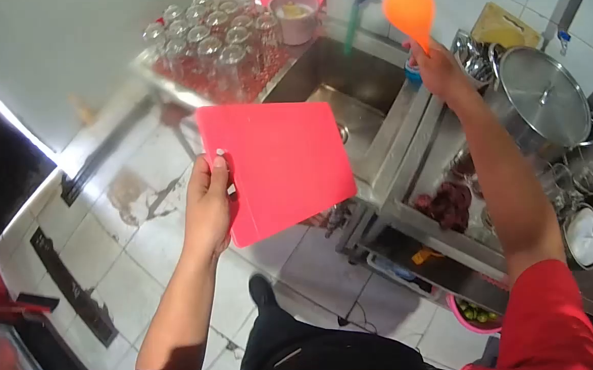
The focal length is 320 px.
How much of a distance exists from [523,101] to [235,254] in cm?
150.0

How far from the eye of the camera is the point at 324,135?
23.67 inches

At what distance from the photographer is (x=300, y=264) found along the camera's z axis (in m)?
1.568

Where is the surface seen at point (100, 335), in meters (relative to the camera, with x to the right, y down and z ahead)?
(-1.079, 0.898, 1.377)

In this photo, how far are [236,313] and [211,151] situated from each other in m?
1.220

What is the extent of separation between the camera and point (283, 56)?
1.000m

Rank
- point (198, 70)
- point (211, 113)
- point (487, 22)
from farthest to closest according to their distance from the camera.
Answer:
point (198, 70)
point (487, 22)
point (211, 113)

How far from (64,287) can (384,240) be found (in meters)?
1.835

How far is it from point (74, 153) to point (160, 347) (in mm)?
2152

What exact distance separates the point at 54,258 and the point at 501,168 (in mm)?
2216

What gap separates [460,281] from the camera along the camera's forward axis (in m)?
1.096

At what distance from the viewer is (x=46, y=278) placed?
1.489 metres

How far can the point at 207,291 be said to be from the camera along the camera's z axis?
397 millimetres

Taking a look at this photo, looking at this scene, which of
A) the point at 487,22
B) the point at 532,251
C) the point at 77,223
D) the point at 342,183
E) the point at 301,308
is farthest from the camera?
the point at 77,223

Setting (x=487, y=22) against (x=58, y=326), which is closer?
(x=487, y=22)

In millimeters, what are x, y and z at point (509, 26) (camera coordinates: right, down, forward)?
(632, -437, 675)

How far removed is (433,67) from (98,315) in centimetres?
194.1

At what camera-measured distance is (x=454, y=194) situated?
0.737m

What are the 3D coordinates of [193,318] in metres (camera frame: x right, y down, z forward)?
(-0.135, 0.183, 0.380)

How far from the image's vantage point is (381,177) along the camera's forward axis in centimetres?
79.7

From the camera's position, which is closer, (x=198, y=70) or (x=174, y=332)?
(x=174, y=332)

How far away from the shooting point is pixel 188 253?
376mm
